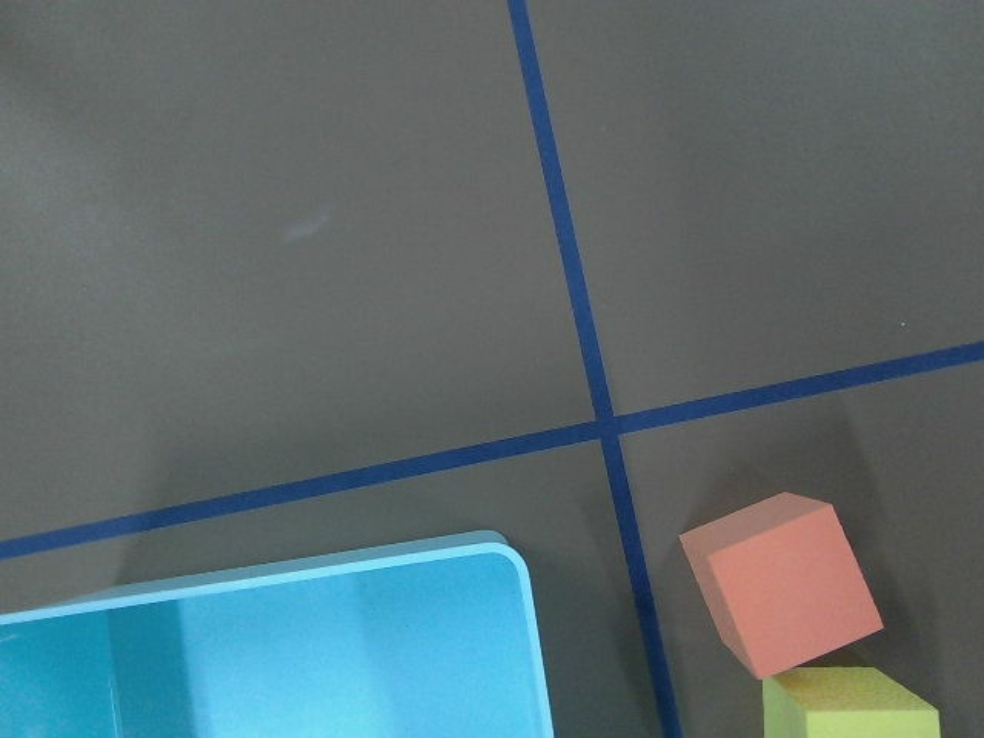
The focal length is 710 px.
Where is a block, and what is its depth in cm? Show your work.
Position in the image: (774, 565)
Endpoints: (749, 505), (813, 657)
Apparent span = sqrt((813 - 749)^2 + (657 - 505)^2) = 165 px
Physical span: about 7.9 cm
Distance from the camera = focal length * physical span / apparent span = 710 * 7.9 / 165 = 34.0 cm
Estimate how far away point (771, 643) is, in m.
0.327
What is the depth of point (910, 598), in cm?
38.3
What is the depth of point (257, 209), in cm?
40.7
